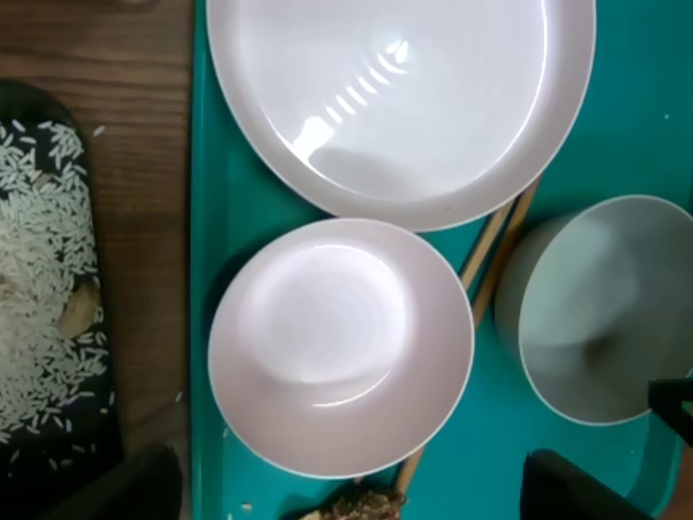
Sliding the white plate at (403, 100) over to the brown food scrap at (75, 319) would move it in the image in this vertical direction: down.
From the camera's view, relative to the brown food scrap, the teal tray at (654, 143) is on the right.
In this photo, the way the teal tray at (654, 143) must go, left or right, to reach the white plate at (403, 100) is left.
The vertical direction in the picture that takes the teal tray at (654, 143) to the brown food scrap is down.
